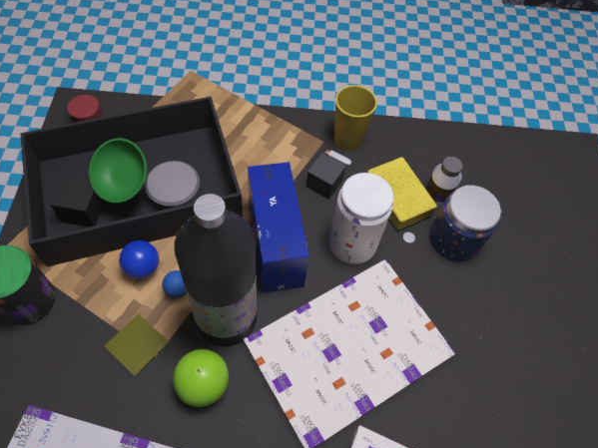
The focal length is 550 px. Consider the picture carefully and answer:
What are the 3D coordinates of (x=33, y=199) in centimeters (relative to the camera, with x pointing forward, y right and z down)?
(82.2, -39.3, -3.7)

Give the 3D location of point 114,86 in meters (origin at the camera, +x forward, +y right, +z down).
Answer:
(1.805, -0.606, -0.453)

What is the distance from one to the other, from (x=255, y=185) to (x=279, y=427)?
329 mm

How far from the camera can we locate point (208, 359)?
0.716m

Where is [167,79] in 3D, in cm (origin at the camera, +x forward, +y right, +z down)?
(183.3, -44.0, -48.3)

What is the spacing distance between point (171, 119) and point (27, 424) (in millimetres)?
494

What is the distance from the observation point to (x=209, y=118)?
950mm

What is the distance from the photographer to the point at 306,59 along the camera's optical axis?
1.916 meters

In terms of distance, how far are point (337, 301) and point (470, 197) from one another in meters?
0.247

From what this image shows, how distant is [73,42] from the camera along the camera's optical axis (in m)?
1.890

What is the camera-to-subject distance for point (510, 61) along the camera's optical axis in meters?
1.971

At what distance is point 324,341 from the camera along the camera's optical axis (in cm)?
78.6

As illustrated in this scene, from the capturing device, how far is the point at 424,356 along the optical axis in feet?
2.573

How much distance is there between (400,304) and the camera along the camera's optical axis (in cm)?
81.9

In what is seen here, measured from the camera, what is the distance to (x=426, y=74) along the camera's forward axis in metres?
1.915

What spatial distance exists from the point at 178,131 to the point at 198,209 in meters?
0.457
